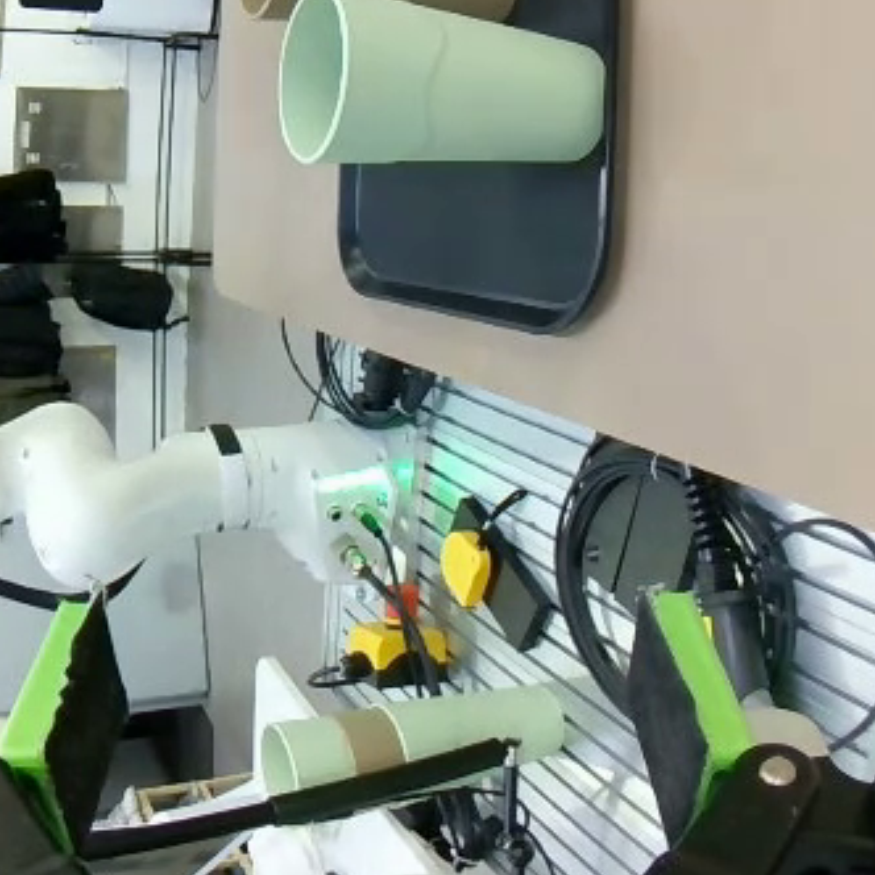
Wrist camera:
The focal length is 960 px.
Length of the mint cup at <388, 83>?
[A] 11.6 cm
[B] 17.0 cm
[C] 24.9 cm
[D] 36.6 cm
B
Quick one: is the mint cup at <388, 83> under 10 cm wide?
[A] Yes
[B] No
A
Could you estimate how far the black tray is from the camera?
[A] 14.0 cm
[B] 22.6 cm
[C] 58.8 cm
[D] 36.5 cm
C
